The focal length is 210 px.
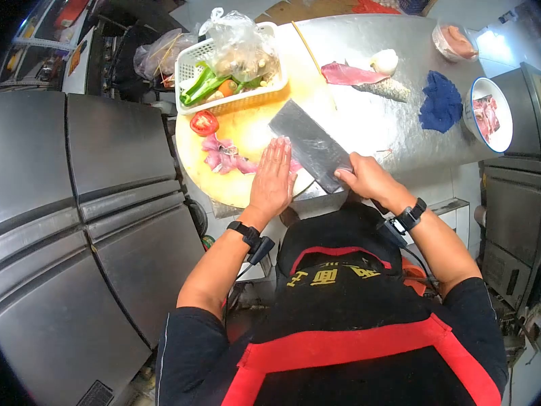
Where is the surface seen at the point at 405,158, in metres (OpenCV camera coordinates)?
(0.338, -0.116, 0.437)

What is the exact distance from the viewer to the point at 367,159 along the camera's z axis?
369 mm

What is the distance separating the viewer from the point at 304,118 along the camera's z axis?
41.3 centimetres

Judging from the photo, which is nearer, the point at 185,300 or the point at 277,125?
the point at 185,300

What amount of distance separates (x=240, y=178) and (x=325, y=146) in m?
0.213

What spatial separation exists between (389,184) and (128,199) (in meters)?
1.015

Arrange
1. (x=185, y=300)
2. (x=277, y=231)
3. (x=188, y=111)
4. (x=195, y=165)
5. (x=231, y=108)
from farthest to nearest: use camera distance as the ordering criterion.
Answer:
1. (x=277, y=231)
2. (x=195, y=165)
3. (x=231, y=108)
4. (x=188, y=111)
5. (x=185, y=300)

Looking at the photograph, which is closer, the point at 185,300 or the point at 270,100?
the point at 185,300

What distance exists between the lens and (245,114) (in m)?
0.467

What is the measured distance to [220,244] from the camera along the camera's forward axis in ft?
1.272

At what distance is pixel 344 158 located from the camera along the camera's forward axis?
15.96 inches

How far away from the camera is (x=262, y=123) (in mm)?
460

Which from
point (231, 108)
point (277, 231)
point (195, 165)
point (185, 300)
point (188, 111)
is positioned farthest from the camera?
point (277, 231)

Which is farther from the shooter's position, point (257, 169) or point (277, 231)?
point (277, 231)

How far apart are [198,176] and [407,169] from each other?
549mm

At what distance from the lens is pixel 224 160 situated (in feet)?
1.599

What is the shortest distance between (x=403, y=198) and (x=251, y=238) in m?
0.302

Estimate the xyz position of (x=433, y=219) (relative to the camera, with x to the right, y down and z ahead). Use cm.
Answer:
(27.8, 2.8, 27.6)

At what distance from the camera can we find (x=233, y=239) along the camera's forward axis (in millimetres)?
398

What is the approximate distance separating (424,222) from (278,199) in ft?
0.973

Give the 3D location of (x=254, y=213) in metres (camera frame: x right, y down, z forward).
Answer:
(-0.034, 0.022, 0.442)

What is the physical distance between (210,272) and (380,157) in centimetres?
45.7

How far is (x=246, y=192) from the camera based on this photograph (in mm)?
499
